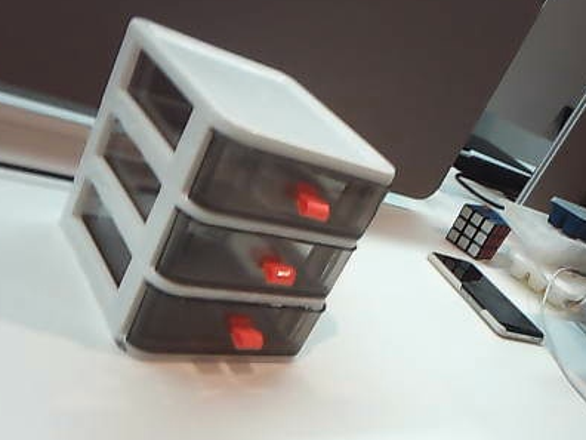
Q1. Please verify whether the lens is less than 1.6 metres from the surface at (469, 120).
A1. Yes

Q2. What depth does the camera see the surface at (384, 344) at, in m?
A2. 0.565 metres

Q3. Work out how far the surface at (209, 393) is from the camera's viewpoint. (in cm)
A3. 41.0 centimetres

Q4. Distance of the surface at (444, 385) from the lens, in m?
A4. 0.544 metres

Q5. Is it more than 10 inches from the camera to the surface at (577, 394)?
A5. Yes

